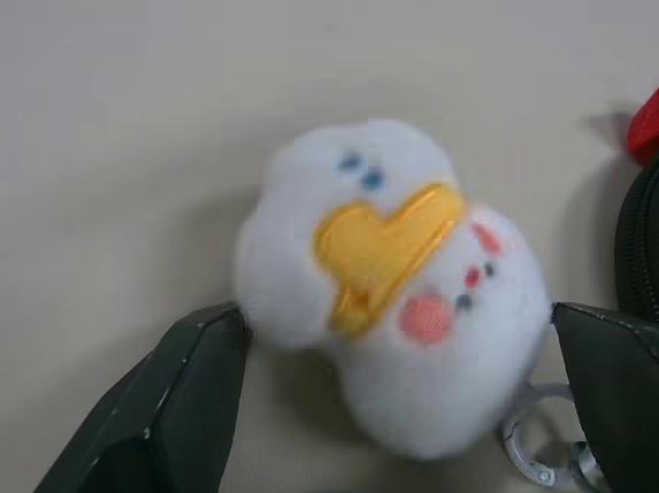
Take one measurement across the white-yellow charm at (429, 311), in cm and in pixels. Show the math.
True span ≈ 6.7 cm
Endpoints: (266, 169), (517, 389)
Apparent span = √((517 - 266)² + (389 - 169)²) = 334 px
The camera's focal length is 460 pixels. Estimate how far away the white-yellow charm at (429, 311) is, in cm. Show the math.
Depth = focal length × true span / apparent span = 460 × 6.7 / 334 = 9.2 cm
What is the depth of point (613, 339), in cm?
8.1
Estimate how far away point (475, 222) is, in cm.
9.6
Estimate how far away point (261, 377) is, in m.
0.104
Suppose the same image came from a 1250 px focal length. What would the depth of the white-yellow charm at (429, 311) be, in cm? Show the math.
Depth = focal length × true span / apparent span = 1250 × 6.7 / 334 = 25.1 cm
